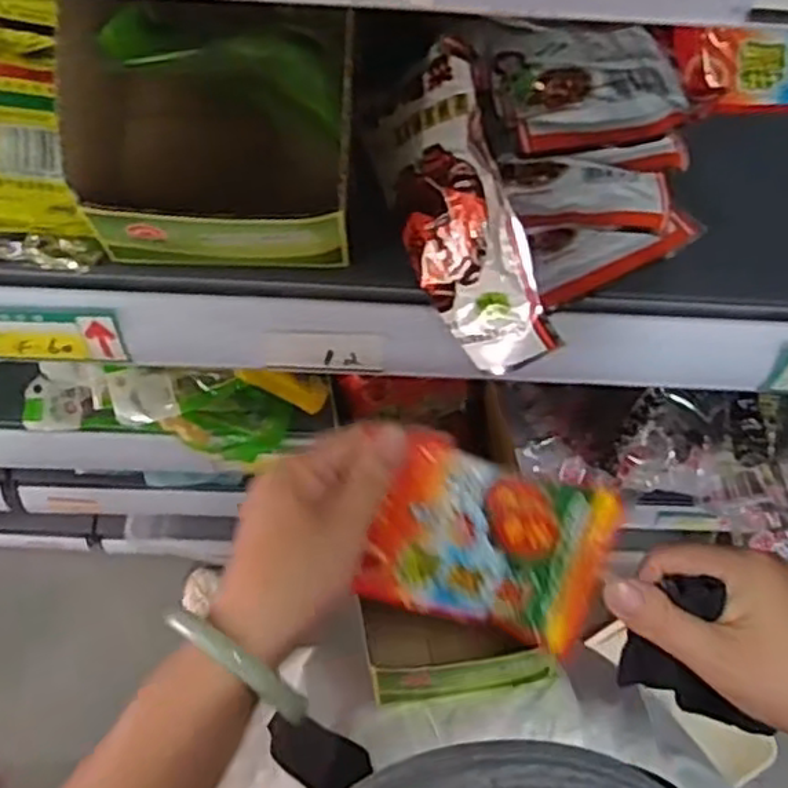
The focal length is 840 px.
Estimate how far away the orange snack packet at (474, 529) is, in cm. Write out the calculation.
Opposite edges: (376, 514), (598, 586)
Physical span ≈ 12.0 cm
Apparent span = √((598 − 376)² + (586 − 514)²) = 233 px
Distance from the camera = focal length × physical span ÷ apparent span = 840 × 12.0 ÷ 233 = 43.3 cm
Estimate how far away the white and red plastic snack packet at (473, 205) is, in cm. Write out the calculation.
Opposite edges: (431, 47), (527, 361)
Physical span ≈ 14.0 cm
Apparent span = √((527 − 431)² + (361 − 47)²) = 328 px
Distance from the camera = focal length × physical span ÷ apparent span = 840 × 14.0 ÷ 328 = 35.9 cm
